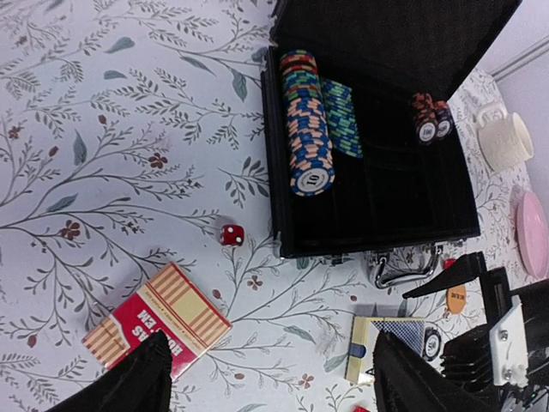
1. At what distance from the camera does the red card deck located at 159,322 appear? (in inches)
Roughly 7.0 in from the viewpoint.
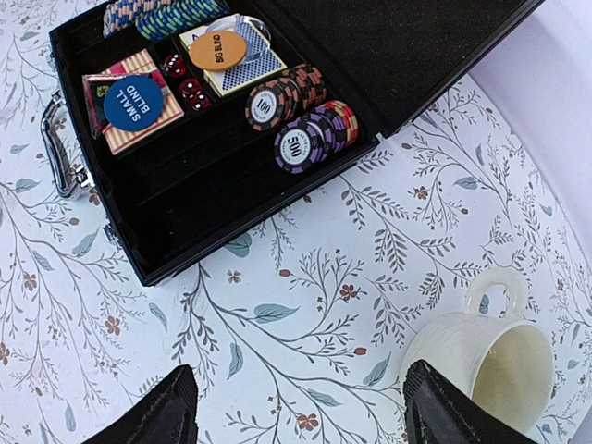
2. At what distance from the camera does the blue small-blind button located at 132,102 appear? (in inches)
Roughly 8.2 in from the viewpoint.
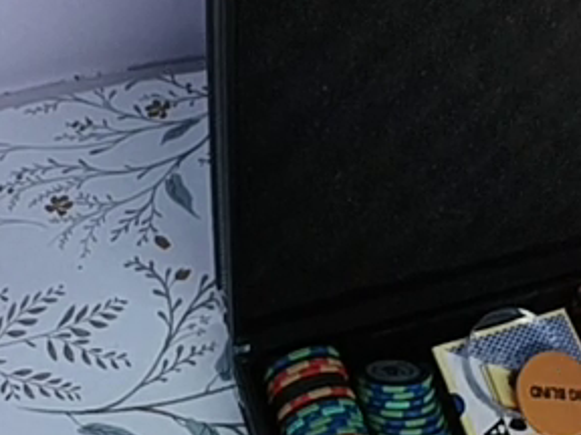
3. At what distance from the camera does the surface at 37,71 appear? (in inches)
Roughly 17.3 in from the viewpoint.
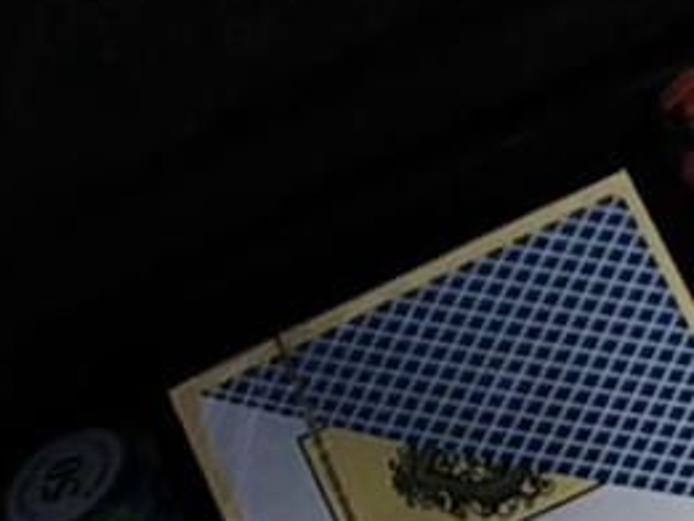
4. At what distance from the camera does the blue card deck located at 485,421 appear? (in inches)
Roughly 5.8 in from the viewpoint.
